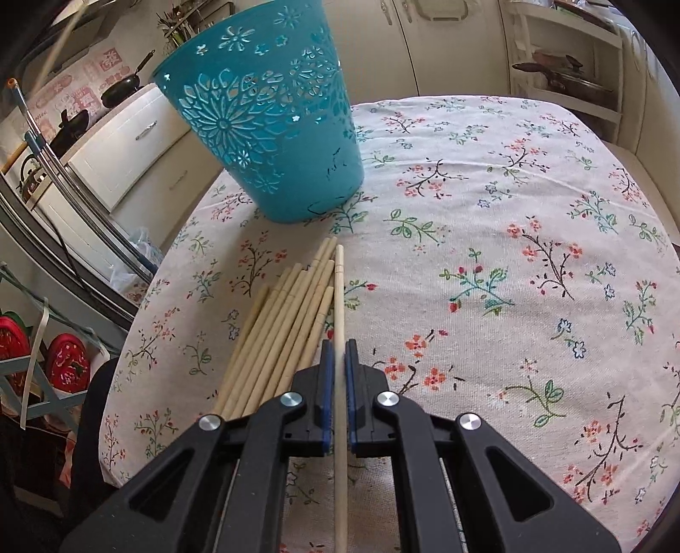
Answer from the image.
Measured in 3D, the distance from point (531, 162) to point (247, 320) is 25.3 centimeters.
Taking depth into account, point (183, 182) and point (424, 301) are 139.1 centimeters apart.
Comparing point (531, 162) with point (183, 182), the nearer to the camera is point (531, 162).
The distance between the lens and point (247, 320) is 15.6 centimeters.
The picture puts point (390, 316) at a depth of 13.3 centimeters.
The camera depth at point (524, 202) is 14.1 centimeters.
